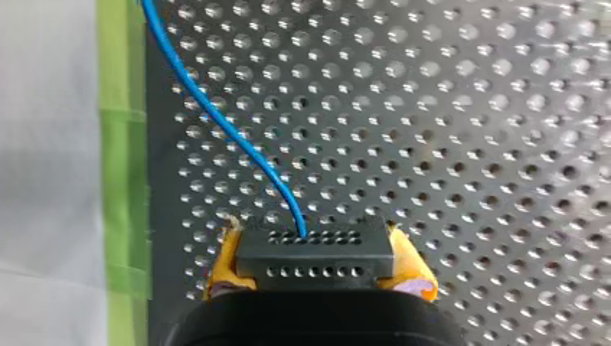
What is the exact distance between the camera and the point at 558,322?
271mm

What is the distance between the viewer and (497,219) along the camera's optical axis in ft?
0.88

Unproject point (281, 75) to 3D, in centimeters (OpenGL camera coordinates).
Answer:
(-1.7, 7.2, -28.4)

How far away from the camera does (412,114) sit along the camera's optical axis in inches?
10.50

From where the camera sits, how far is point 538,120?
248 mm

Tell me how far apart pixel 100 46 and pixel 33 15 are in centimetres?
6.5

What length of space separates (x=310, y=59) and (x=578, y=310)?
0.23 m

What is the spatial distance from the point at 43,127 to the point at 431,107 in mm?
303

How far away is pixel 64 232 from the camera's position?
0.37 metres

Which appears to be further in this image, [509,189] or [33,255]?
[33,255]

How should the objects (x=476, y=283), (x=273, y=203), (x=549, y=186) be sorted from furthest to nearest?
(x=273, y=203), (x=476, y=283), (x=549, y=186)

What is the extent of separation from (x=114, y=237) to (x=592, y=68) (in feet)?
1.14

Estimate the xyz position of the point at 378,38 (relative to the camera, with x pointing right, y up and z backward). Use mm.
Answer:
(43, 89, -262)

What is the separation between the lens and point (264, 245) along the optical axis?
12.3 centimetres

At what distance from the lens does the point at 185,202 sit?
1.069 feet

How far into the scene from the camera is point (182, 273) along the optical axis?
1.121 ft

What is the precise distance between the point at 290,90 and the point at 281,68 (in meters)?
0.01

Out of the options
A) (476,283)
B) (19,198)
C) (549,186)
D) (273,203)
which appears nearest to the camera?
(549,186)

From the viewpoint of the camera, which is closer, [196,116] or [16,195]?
[196,116]

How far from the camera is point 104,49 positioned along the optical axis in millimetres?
316

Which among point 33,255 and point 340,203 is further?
point 33,255

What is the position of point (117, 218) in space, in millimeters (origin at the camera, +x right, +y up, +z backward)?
(-152, -27, -347)

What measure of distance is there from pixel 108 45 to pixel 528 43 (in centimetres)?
27.6
